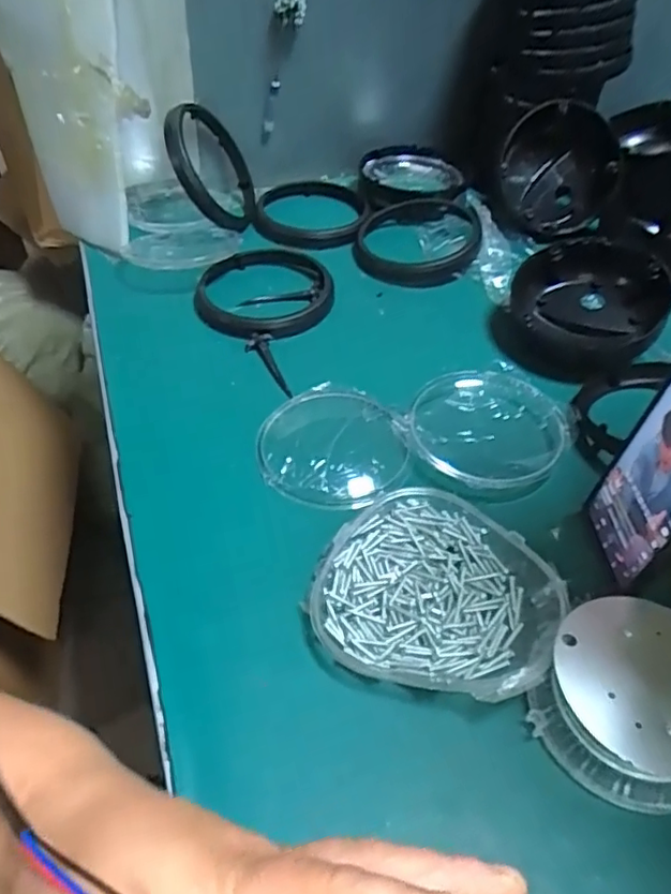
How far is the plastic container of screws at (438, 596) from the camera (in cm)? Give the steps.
Endpoints: (320, 560), (556, 638)
Actual span ≈ 15.9 cm
Apparent span = √((556 − 320)² + (638 − 560)²) = 249 px
Focal length ≈ 640 px
Distance = focal length × actual span / apparent span = 640 × 15.9 / 249 = 40.9 cm
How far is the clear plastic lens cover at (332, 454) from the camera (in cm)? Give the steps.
Endpoints: (256, 447), (407, 447)
Actual span ≈ 12.0 cm
Apparent span = 407 − 256 = 151 px
Distance = focal length × actual span / apparent span = 640 × 12.0 / 151 = 50.9 cm
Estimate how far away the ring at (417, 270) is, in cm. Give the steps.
Endpoints: (352, 244), (481, 244)
Actual span ≈ 14.4 cm
Apparent span = 481 − 352 = 129 px
Distance = focal length × actual span / apparent span = 640 × 14.4 / 129 = 71.4 cm
